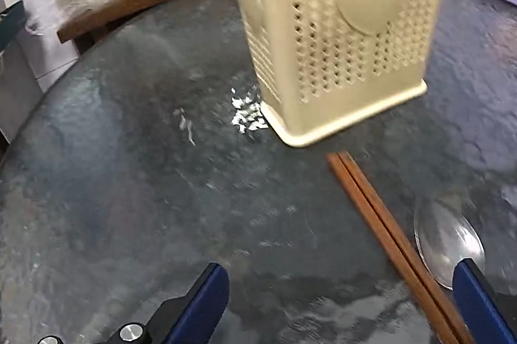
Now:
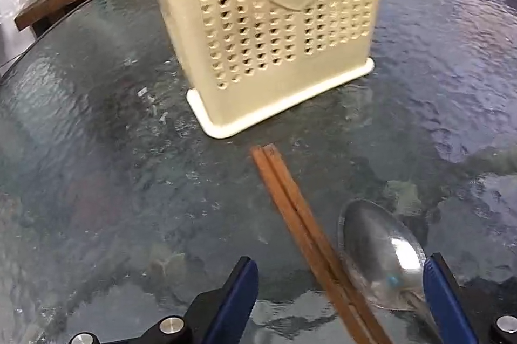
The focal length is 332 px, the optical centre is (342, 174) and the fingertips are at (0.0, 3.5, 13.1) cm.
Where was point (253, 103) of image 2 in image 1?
[328, 115]
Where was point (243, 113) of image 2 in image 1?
[319, 124]
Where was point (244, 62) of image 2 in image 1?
[324, 78]
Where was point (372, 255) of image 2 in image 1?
[443, 247]
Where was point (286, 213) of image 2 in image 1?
[364, 212]
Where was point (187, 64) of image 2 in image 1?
[275, 78]
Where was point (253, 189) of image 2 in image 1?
[333, 191]
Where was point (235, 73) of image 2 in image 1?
[315, 87]
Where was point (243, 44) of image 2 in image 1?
[324, 62]
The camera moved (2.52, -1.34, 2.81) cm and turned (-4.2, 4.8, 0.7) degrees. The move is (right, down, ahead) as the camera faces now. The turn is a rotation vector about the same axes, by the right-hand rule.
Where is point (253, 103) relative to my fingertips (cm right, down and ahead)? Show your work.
In image 1: (328, 115)
Lens distortion: small
With the camera's turn undone = (328, 115) rotated by (4.2, -4.8, -0.7) degrees = (299, 89)
Shift in x = 299 − 253 = 46 px
Pixels from centre = 299 − 342 = -43 px
Depth = (focal length × move right − pixels from centre × move ahead) ÷ shift = (332 × 2.52 − (-43) × 2.81) ÷ 46 = (836.64 − (-120.83)) ÷ 46 = 957.47 ÷ 46 = 20.8 cm
Right of the camera ≈ -5.8 cm
Down from the camera ≈ -4.6 cm
From the fingertips = (right, down, depth) − fingertips = (-5.8, -4.6, 20.8) − (0.0, 3.5, 13.1) = (-5.8, -8.1, 7.7) cm
Would closing now pinch that exact spot? no
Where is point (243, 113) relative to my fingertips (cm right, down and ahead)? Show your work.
In image 1: (319, 124)
Lens distortion: too large to triangulate
Depth by eye ≈ 20.2 cm
Right of the camera ≈ -6.3 cm
Down from the camera ≈ -3.9 cm
From the fingertips = (right, down, depth) − fingertips = (-6.3, -3.9, 20.2) − (0.0, 3.5, 13.1) = (-6.3, -7.4, 7.1) cm
Would closing now pinch that exact spot? no
